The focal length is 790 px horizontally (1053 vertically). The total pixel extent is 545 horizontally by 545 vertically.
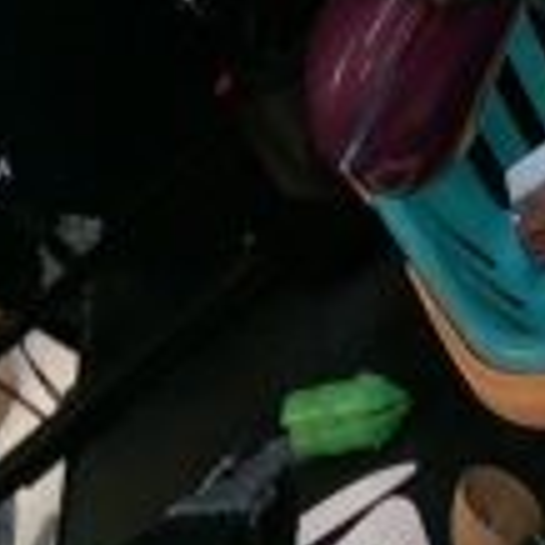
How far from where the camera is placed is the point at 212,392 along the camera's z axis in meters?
0.672

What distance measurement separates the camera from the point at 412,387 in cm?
51.5

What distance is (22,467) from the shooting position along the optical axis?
778 millimetres

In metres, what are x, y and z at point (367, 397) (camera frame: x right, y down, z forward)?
(0.062, 0.061, 0.504)

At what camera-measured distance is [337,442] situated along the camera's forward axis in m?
0.521

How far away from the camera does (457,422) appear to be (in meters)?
0.474

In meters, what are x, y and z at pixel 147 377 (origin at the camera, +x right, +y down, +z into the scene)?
(-0.110, 0.073, 0.739)

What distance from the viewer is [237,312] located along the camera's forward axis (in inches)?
27.66

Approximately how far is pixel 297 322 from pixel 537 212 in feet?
0.739

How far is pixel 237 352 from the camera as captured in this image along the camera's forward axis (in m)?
0.676

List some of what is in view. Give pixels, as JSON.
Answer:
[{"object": "eggplant", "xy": [402, 77]}]

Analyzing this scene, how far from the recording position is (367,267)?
2.012ft
